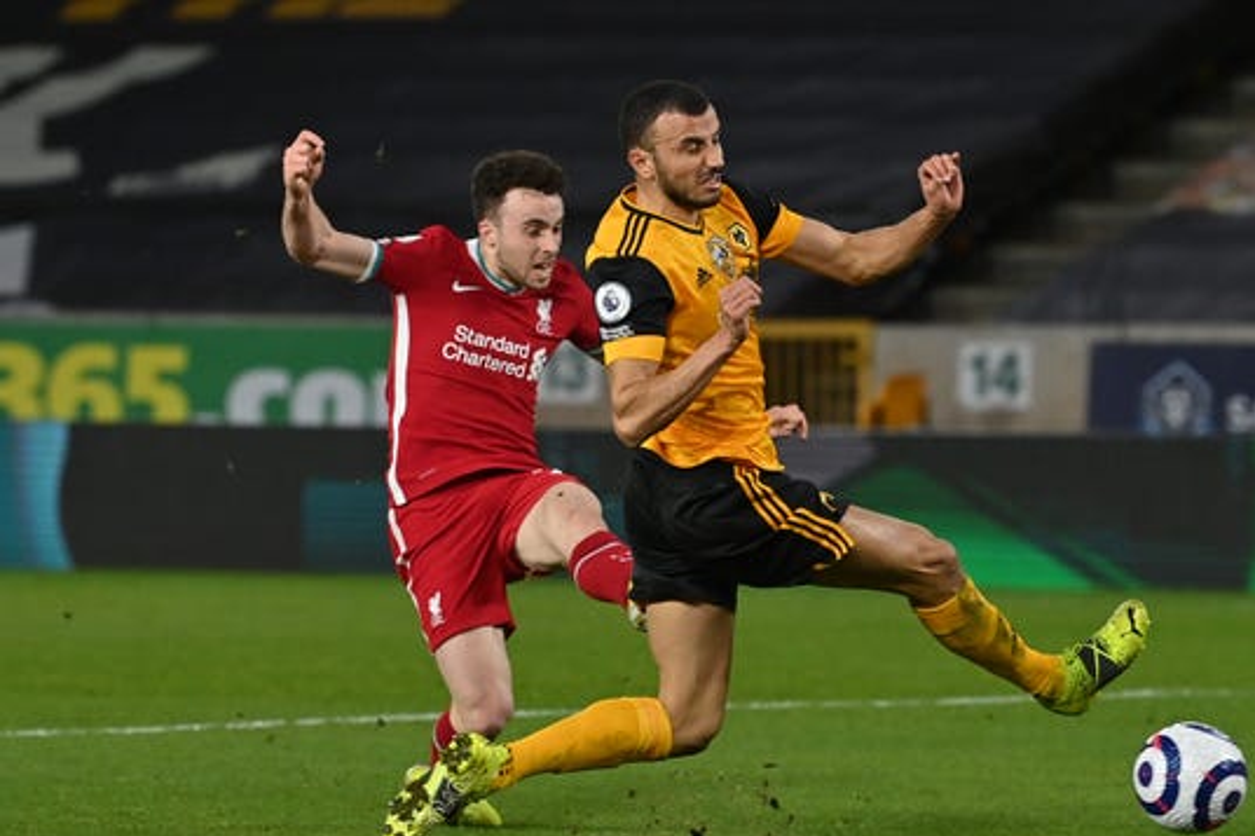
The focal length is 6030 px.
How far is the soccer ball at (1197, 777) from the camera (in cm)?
1571.9
